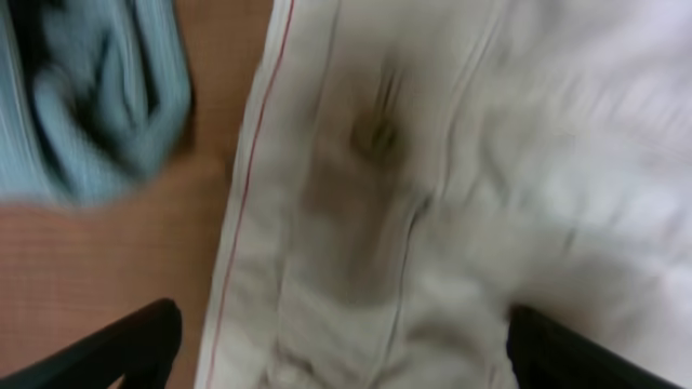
Camera distance of the spot at pixel x=22, y=362, in cm? Answer: 18.6
For this image, determine the depth of the spot at pixel x=625, y=22. Use cm. Answer: 9.7
Which is the more faraway one, the spot at pixel x=516, y=236 or the spot at pixel x=31, y=358? Answer: spot at pixel x=31, y=358
What's the distance from my viewpoint to the spot at pixel x=600, y=142, in cm? Answer: 10.5
From the spot at pixel x=625, y=22, how far is the spot at pixel x=249, y=101, in cm? Answer: 11.7
Distance of the spot at pixel x=249, y=101 from the lens, in cm? Answer: 12.5
